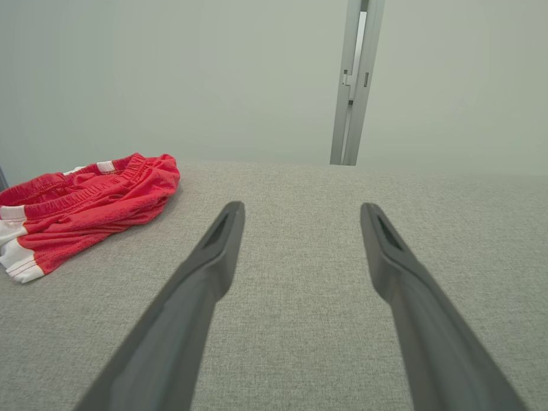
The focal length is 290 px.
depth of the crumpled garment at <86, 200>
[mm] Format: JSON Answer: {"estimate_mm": 308}
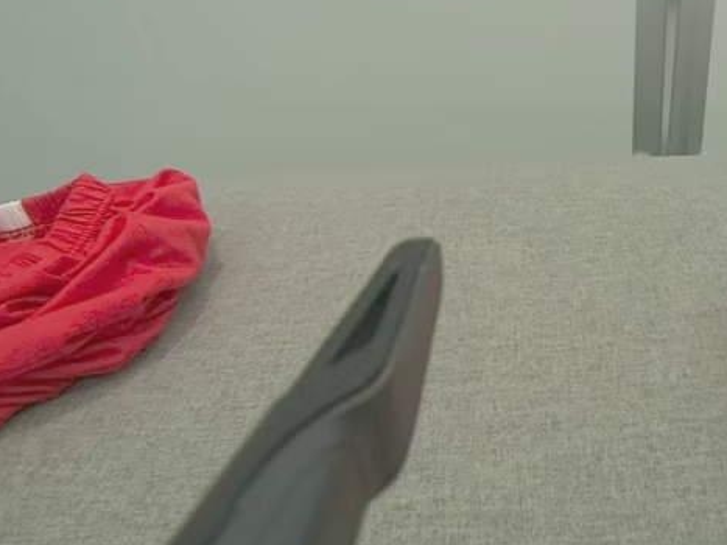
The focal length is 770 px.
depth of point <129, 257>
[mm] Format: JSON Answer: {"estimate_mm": 358}
